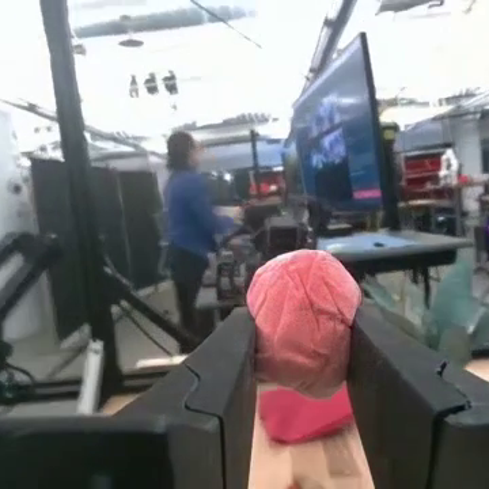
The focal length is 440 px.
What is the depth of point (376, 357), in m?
0.08
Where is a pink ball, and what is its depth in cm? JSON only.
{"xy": [304, 291], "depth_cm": 10.3}
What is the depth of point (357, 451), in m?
0.56
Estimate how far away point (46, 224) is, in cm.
383.3
